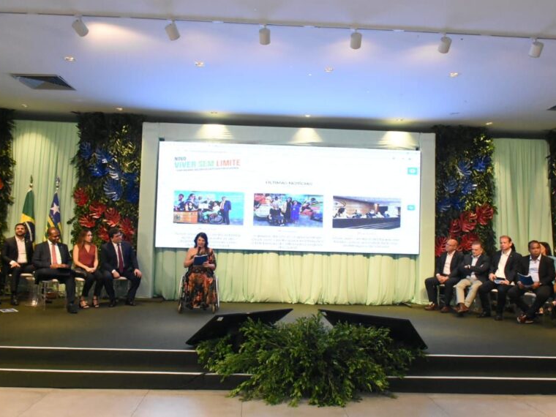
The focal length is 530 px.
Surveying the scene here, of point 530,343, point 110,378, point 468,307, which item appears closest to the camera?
point 110,378

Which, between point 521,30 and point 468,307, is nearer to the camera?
point 521,30

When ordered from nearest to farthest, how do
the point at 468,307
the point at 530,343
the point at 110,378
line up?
the point at 110,378, the point at 530,343, the point at 468,307

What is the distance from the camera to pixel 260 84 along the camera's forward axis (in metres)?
6.73

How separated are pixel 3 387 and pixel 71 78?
3884 mm

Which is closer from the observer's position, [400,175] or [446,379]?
[446,379]

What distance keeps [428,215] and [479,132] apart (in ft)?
5.53

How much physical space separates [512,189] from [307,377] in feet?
20.2

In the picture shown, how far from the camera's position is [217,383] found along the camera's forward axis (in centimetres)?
451

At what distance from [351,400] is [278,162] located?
15.9ft

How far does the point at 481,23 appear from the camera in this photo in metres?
4.84

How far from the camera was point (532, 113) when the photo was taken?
789 centimetres

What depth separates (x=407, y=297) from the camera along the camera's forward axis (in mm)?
8607

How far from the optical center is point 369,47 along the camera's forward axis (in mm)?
5447

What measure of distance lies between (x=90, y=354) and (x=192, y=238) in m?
3.70

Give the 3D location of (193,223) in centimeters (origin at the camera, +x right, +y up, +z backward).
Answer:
(-134, -24, -833)

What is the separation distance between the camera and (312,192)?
27.9 feet

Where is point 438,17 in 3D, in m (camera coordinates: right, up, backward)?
(1.44, 1.70, -4.74)

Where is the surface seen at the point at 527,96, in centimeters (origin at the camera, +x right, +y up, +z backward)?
(330, 147, -701)

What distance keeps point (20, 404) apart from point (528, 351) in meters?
4.56

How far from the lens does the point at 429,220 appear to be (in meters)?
8.57

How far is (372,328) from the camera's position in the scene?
4665 mm
